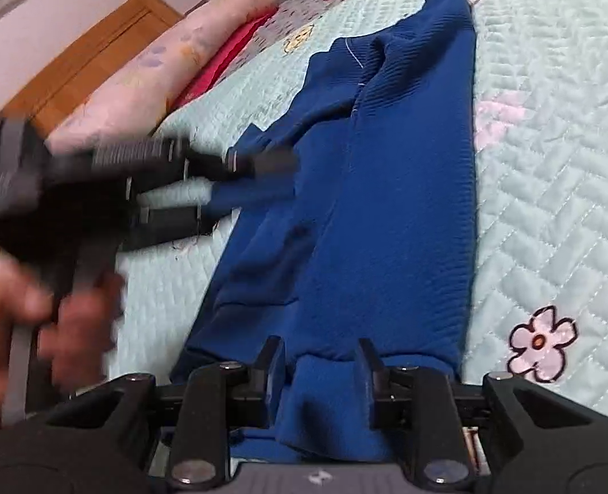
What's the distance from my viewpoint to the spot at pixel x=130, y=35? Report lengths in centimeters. 159.6
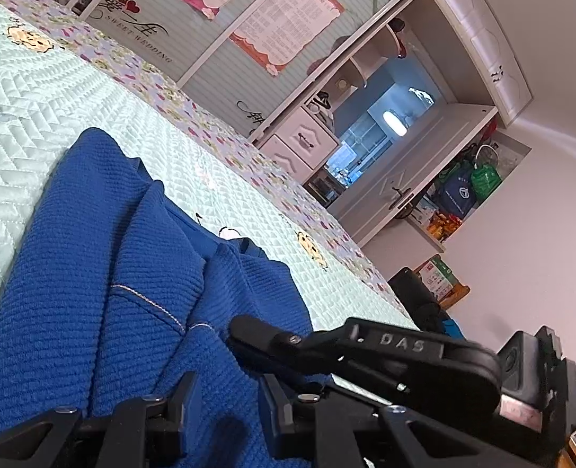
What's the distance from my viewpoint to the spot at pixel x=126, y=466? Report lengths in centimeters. 6.1
